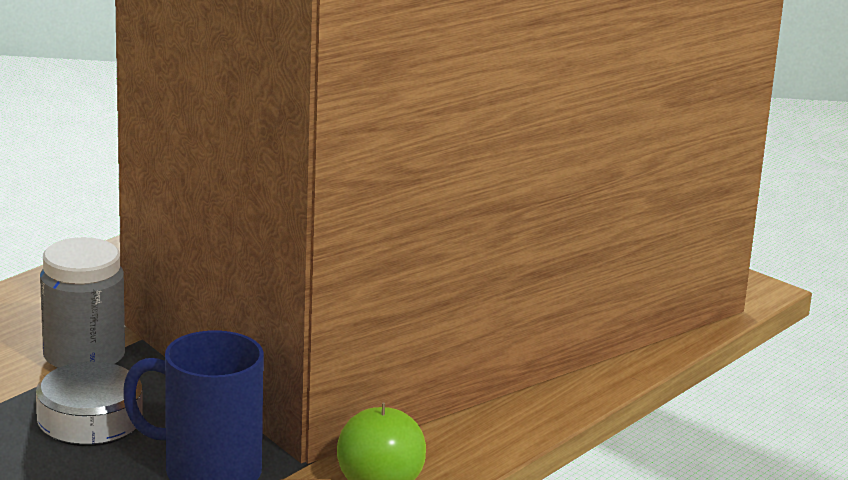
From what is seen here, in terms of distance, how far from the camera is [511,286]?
1.69m

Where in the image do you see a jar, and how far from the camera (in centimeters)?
[82, 302], 169.9 centimeters

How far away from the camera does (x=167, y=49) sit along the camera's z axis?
1641mm

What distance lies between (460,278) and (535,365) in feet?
0.46

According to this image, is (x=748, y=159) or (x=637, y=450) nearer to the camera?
(x=748, y=159)

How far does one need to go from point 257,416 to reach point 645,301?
1.342 feet

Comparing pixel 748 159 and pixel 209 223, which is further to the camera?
pixel 748 159

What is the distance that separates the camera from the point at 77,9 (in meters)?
4.19

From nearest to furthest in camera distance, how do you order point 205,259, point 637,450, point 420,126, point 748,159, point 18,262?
point 420,126 < point 205,259 < point 748,159 < point 637,450 < point 18,262

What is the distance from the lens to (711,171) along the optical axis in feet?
5.89

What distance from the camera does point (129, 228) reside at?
1.77 m

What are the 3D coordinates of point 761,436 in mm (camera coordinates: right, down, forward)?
(492, 286, 2969)

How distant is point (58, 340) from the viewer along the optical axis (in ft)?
5.64

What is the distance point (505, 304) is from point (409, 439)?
0.18 m

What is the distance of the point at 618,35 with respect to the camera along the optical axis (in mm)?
1659

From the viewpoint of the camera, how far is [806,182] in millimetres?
3830

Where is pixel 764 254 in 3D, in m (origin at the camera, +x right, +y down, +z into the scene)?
(0.591, 0.025, 3.533)

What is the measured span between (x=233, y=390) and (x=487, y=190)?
0.868ft
